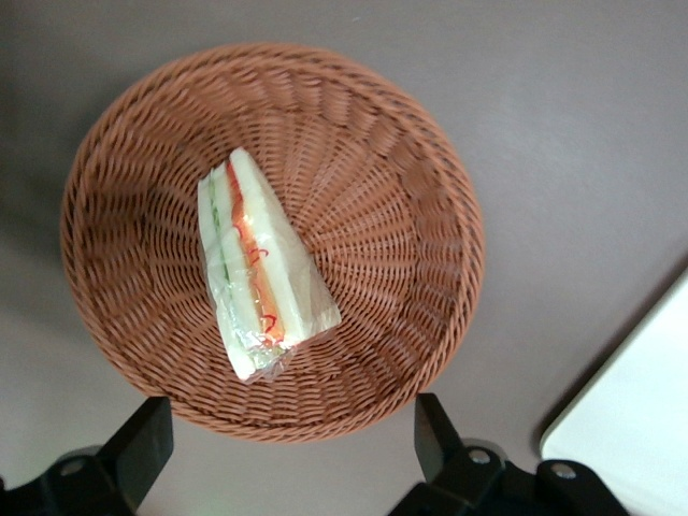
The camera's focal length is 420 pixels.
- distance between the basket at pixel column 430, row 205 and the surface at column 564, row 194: 4.7 inches
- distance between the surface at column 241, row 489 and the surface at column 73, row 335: 8.8 inches
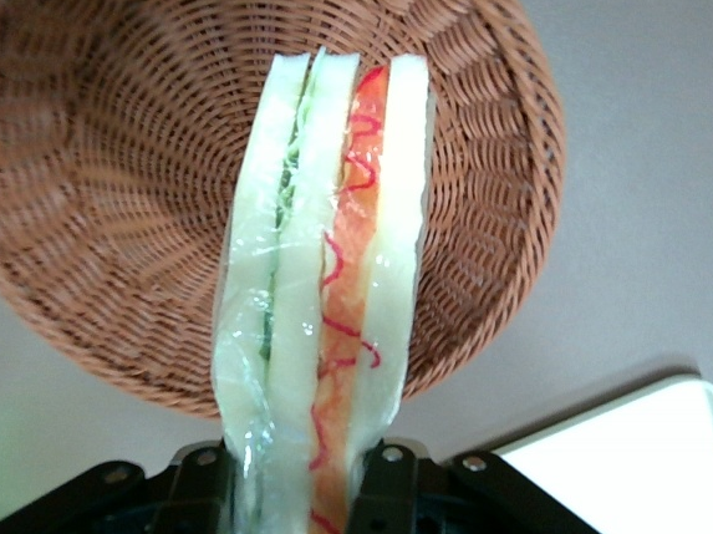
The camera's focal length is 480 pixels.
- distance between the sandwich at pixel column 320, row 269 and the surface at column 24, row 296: 8.3 inches
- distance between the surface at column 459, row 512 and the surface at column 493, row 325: 7.1 inches
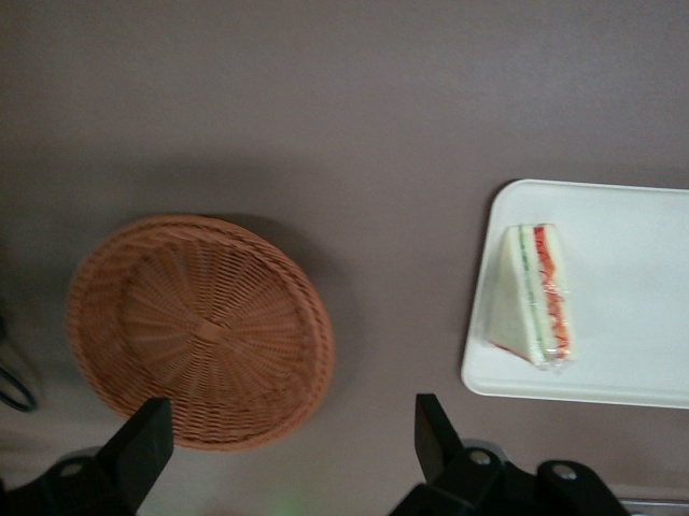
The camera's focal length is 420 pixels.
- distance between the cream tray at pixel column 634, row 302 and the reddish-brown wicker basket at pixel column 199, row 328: 19.8 inches
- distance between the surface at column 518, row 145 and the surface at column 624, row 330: 10.2 inches
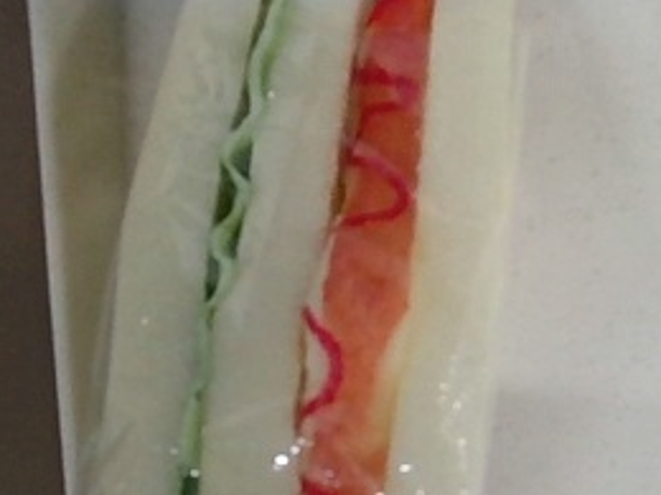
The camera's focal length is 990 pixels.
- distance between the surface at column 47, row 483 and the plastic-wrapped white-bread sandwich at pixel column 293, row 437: 4.3 inches
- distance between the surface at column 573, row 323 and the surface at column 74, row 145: 3.7 inches
